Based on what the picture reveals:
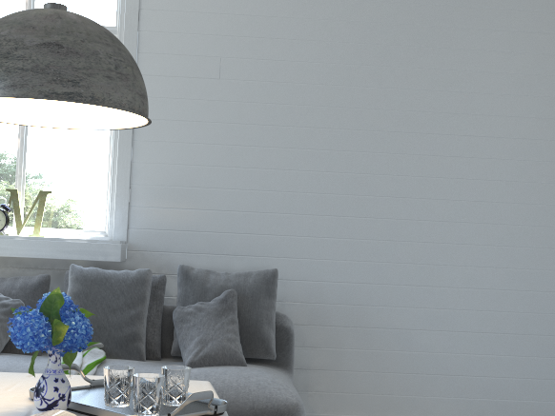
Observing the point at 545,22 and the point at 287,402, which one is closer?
the point at 287,402

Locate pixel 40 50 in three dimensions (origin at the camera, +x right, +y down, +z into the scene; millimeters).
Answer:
(-629, -418, 2237)

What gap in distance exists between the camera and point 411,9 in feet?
19.1

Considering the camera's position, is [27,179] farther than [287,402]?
Yes

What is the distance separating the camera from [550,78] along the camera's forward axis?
5855mm

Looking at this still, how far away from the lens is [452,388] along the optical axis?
18.8 feet

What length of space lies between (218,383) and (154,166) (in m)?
1.80

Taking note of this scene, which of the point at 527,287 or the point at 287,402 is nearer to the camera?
the point at 287,402

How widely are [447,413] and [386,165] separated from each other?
173 cm

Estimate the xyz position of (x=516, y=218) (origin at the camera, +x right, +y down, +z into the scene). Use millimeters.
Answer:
(1626, 72, 5796)

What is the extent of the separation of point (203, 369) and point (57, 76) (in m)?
2.71

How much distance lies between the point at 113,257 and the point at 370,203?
5.73ft

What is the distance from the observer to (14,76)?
2209 millimetres

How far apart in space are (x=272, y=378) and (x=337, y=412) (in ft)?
3.97

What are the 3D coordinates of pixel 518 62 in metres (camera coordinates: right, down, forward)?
(1.65, -1.00, 5.85)

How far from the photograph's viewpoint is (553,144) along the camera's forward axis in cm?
583

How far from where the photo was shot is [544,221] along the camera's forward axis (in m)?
5.81

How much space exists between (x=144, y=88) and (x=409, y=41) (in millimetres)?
3647

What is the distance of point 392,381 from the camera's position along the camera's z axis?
18.7 feet

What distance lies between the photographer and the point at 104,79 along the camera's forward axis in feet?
7.53

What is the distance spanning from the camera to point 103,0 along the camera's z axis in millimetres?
5750
